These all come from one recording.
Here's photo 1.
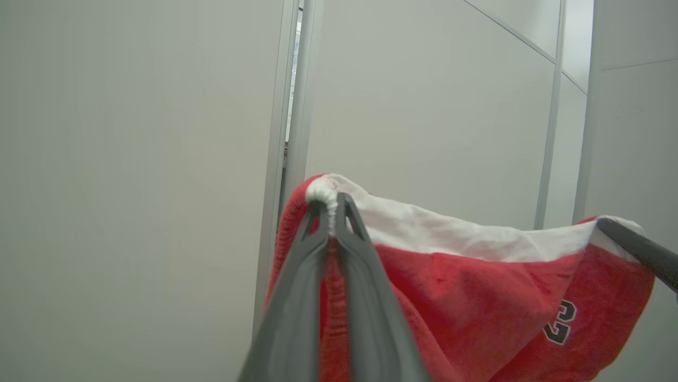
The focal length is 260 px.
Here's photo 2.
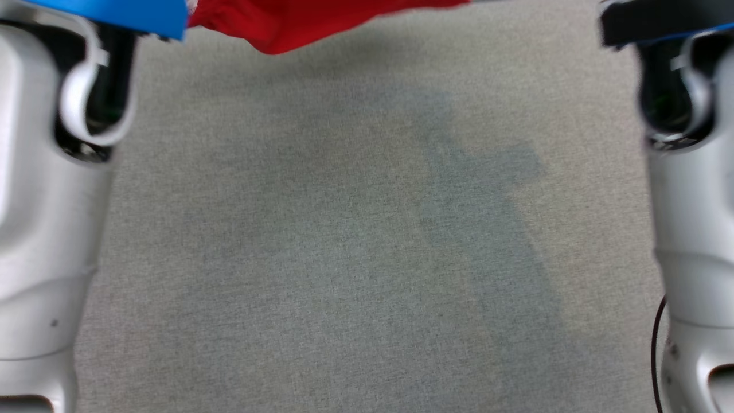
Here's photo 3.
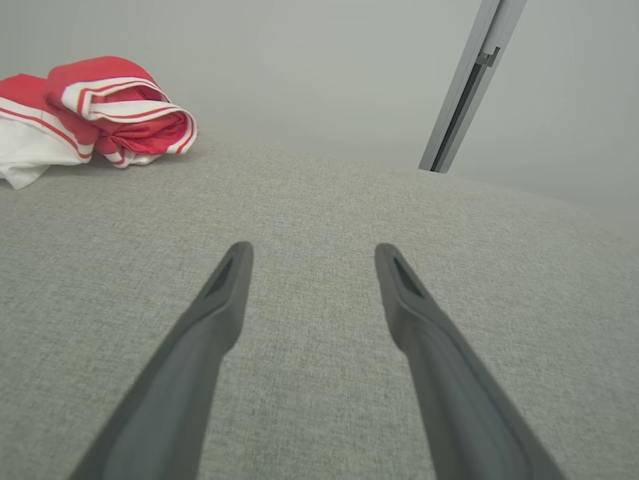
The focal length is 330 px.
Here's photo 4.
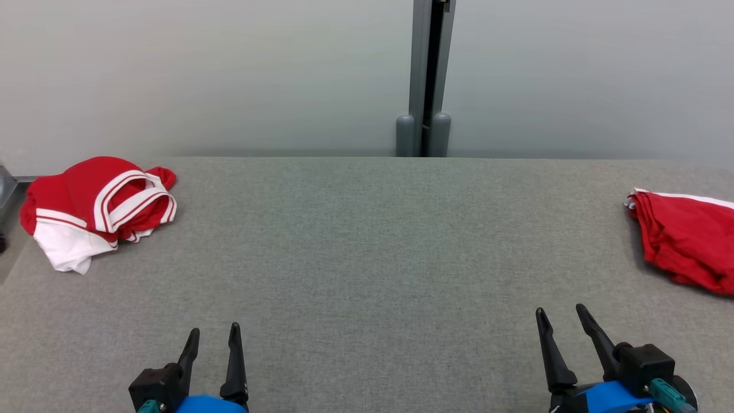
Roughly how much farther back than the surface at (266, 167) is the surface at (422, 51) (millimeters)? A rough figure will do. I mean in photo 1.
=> 161 mm
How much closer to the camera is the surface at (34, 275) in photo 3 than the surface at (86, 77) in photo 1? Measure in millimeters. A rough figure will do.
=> 127 mm
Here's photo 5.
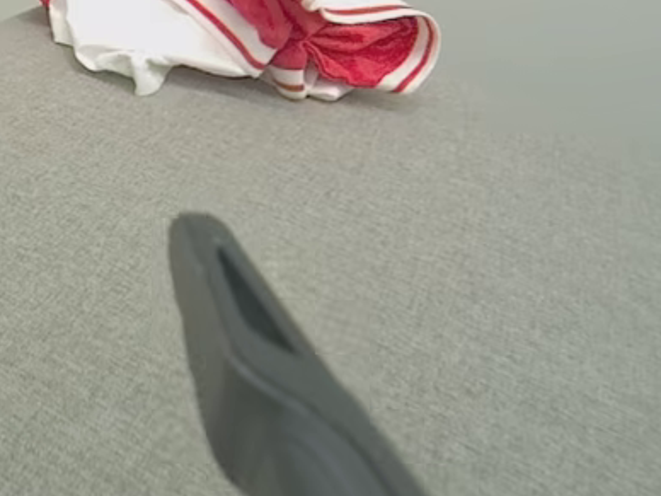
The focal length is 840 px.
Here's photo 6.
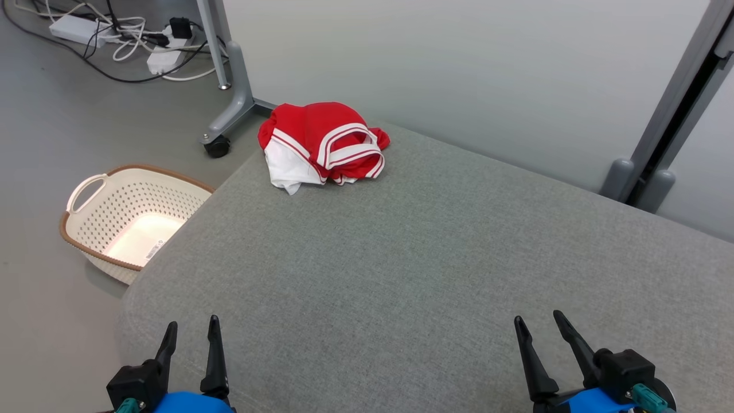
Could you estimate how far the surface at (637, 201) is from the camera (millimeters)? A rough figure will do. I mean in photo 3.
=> 732 mm
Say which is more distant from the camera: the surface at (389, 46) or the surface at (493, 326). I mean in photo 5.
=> the surface at (389, 46)
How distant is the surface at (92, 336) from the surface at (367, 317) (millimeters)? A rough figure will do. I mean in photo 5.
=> 97 mm
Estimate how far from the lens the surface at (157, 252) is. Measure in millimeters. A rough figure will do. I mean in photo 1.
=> 392 mm
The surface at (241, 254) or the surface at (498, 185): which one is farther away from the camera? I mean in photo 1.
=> the surface at (498, 185)
